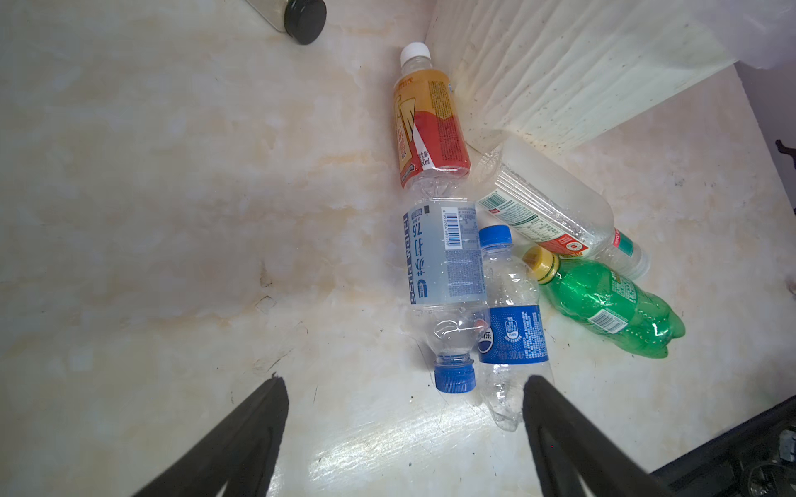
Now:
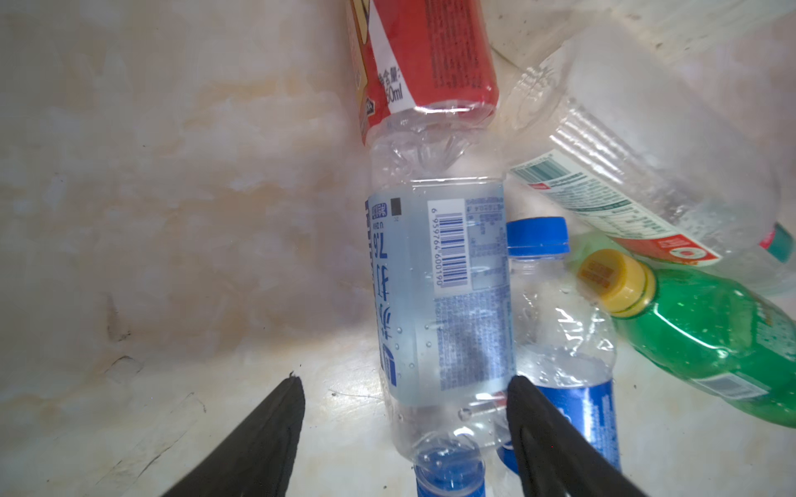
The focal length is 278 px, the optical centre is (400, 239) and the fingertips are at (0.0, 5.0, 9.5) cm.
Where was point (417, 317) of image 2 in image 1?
[437, 259]
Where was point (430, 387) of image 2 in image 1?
[444, 294]
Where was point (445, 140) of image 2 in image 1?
[446, 184]
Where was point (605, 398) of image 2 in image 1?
[534, 313]
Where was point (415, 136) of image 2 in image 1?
[433, 181]
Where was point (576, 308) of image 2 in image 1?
[517, 271]
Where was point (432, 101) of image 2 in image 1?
[441, 165]
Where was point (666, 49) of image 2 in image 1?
[549, 147]
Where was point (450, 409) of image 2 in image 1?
[454, 308]
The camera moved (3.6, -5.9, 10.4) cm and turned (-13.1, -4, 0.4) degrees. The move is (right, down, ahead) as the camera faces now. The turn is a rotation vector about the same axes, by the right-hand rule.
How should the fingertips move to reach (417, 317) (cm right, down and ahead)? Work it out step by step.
In image 1: (437, 259)
Lens distortion: small
Corrected for the turn = (437, 259) rotated by (13.1, 4, -0.4) degrees = (457, 195)
Disparity in y = 195 - 317 = -122 px
Pixels from centre = 195 - 239 = -44 px
Depth = (focal length * move down - pixels from centre * move ahead) / disparity = (278 * (-5.9) - (-44) * 10.4) / (-122) = (-1640.2 - (-457.6)) / (-122) = -1182.6 / (-122) = 9.7 cm
Right of the camera: about 0.6 cm
Down from the camera: about 2.5 cm
Offset = (right, down, depth) - fingertips = (0.6, 2.5, 9.7) - (0.0, 5.0, 9.5) = (0.6, -2.5, 0.2) cm
Is that point where the fingertips would close? no
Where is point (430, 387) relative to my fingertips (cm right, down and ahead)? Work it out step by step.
In image 1: (444, 294)
Lens distortion: small
Corrected for the turn = (444, 294) rotated by (13.1, 4, -0.4) degrees = (463, 230)
Disparity in y = 230 - 387 = -157 px
Pixels from centre = 230 - 239 = -9 px
Depth = (focal length * move down - pixels from centre * move ahead) / disparity = (278 * (-5.9) - (-9) * 10.4) / (-157) = (-1640.2 - (-93.6)) / (-157) = -1546.6 / (-157) = 9.9 cm
Right of the camera: about 1.1 cm
Down from the camera: about 4.9 cm
Offset = (right, down, depth) - fingertips = (1.1, 4.9, 9.9) - (0.0, 5.0, 9.5) = (1.1, -0.1, 0.4) cm
Is that point where the fingertips would close? yes
